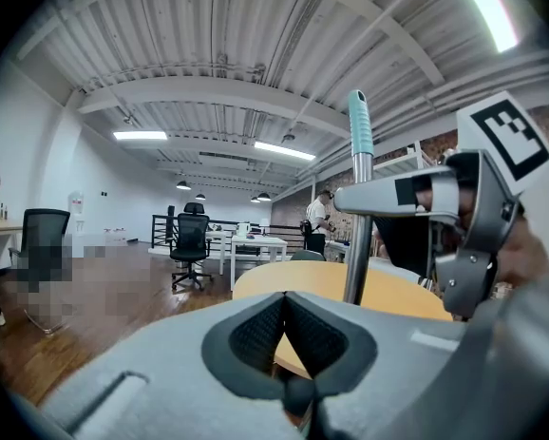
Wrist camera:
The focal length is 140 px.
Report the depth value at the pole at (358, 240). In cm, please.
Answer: Roughly 12.7 centimeters.
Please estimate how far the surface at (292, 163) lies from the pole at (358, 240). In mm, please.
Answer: Roughly 3803 millimeters.
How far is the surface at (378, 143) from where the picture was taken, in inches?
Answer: I'd say 82.1 inches.
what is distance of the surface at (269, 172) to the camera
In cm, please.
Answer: It's about 494.7 centimeters away.
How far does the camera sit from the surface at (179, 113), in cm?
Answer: It's 210.1 centimeters away.
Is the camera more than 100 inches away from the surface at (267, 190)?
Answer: yes
